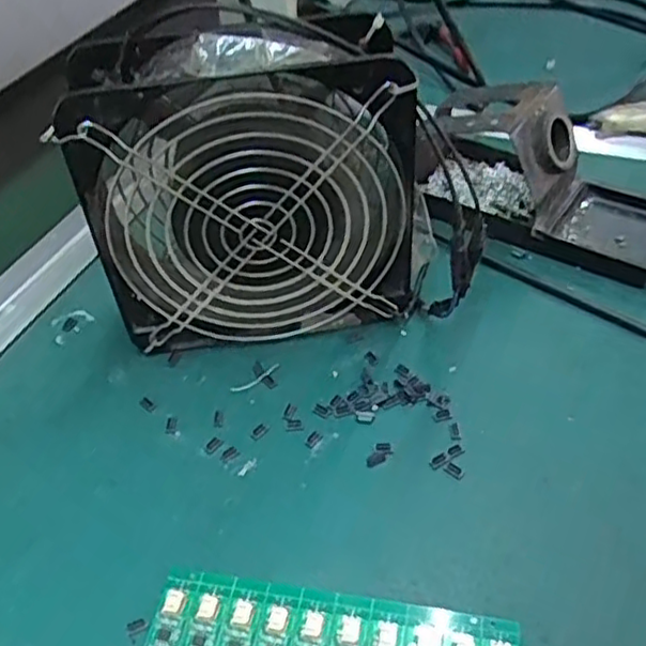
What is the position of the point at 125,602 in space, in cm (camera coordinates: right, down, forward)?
(-7.9, 11.2, 28.6)

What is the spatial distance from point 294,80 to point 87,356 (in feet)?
0.629

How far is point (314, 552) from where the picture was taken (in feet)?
0.975

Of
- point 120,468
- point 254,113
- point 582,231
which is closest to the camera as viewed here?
point 254,113

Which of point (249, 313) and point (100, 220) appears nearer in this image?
point (100, 220)

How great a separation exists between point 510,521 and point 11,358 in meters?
0.270

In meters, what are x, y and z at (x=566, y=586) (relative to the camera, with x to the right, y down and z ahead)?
(0.097, 0.105, 0.282)

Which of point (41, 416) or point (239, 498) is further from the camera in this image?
point (41, 416)

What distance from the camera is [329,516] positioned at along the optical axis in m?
0.310

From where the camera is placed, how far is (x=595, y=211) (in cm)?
44.2

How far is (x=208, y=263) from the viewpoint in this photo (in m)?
0.343

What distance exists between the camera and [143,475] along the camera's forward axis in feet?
1.083

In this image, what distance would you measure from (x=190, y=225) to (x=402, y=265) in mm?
112

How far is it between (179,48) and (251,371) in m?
0.159

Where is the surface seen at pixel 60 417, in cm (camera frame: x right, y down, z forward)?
(-13.2, 4.8, 35.8)

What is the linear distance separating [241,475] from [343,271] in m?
0.111

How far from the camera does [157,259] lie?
0.338 m

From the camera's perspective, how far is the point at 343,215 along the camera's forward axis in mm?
333

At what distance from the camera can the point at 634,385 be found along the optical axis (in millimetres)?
349

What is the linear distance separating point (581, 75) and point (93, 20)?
1.573ft

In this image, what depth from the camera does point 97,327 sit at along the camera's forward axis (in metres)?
0.401

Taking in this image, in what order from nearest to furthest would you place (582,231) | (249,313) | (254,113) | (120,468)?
(254,113)
(120,468)
(249,313)
(582,231)

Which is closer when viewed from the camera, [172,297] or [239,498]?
[239,498]
